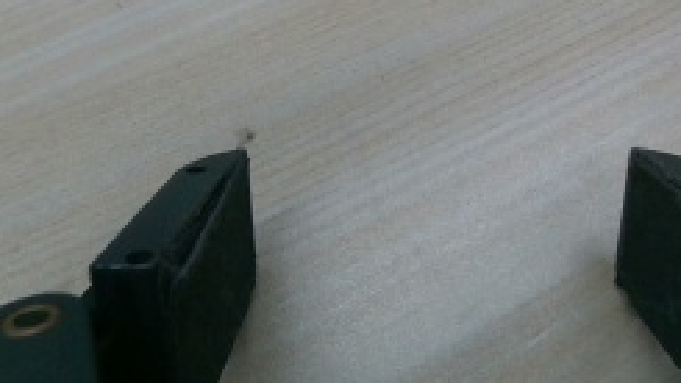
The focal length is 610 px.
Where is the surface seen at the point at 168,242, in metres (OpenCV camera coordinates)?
(-0.019, 0.006, 0.069)

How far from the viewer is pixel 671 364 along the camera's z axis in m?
0.098

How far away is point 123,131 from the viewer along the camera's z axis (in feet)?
0.409

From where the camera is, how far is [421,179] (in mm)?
116

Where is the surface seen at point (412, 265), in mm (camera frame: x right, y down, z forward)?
(13, 13, 108)

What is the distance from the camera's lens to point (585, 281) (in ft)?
0.345

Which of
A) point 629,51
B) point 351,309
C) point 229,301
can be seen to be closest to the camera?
point 229,301

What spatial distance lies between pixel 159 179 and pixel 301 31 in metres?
0.045

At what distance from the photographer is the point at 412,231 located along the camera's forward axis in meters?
0.111

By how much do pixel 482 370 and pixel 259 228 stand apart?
0.046 metres

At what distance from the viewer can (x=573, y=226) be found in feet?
0.361

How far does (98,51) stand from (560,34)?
103 mm

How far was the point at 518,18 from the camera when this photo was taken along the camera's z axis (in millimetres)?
134

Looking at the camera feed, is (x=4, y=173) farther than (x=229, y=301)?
Yes

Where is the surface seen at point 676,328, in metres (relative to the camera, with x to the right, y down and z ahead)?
(0.045, 0.018, 0.077)

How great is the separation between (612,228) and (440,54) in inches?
2.03

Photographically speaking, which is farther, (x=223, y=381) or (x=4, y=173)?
(x=4, y=173)

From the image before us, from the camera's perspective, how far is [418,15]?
13.6cm

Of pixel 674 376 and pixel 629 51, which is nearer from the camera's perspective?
pixel 674 376

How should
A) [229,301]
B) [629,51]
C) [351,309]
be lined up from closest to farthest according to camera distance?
1. [229,301]
2. [351,309]
3. [629,51]

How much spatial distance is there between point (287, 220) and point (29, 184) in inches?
1.98

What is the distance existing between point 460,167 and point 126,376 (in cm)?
7.1

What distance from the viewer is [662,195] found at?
7.8 cm
